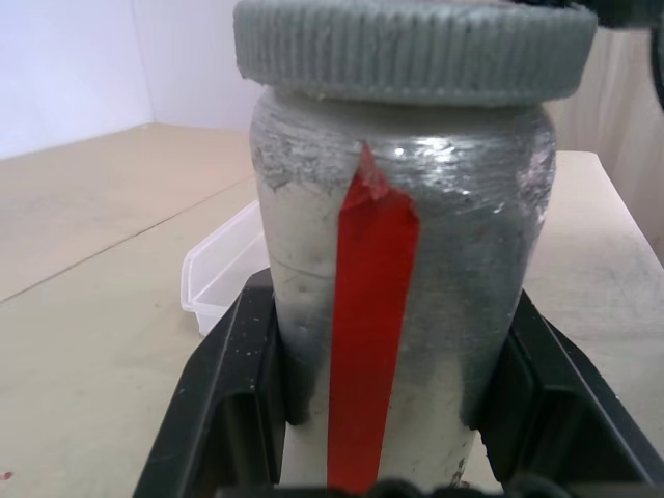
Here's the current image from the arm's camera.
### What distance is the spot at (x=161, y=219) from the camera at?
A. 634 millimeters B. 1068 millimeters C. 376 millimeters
C. 376 millimeters

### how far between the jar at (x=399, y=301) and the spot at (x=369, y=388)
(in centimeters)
1.6 centimeters

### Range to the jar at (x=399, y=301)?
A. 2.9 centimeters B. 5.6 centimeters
B. 5.6 centimeters

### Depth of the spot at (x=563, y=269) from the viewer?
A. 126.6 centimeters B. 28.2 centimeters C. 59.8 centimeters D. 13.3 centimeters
B. 28.2 centimeters

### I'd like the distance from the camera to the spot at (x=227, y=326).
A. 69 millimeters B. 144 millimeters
A. 69 millimeters

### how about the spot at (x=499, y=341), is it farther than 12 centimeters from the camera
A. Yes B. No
B. No

